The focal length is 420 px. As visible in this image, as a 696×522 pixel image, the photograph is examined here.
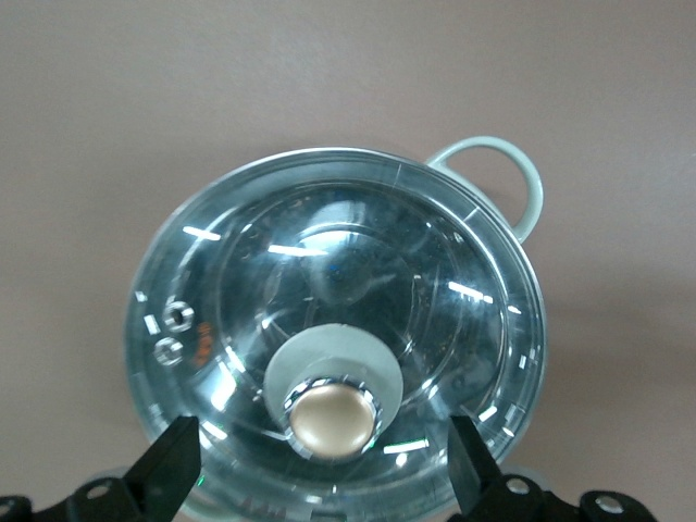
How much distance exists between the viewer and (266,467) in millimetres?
285

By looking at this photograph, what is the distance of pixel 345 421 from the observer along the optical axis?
0.584 feet

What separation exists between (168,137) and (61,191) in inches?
3.94

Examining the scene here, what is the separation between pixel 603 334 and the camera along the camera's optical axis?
0.381 meters

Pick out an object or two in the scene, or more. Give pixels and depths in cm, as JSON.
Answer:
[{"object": "tan knob", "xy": [332, 419], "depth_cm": 17.8}]

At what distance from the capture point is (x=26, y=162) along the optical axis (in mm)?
334

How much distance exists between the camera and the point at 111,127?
0.329 m

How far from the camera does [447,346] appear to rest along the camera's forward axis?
0.294 m

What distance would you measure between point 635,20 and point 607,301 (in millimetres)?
227

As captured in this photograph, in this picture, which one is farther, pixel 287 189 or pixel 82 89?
pixel 82 89

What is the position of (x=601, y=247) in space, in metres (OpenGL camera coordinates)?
(0.217, 0.016, -0.363)

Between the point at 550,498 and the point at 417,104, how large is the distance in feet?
0.963

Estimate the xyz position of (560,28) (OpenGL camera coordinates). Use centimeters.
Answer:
(16.0, 18.2, -32.0)

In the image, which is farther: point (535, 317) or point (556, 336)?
point (556, 336)

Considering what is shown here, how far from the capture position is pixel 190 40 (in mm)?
315

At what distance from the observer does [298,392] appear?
17.8 cm

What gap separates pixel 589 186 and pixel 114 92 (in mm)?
389

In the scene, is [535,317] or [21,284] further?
[21,284]
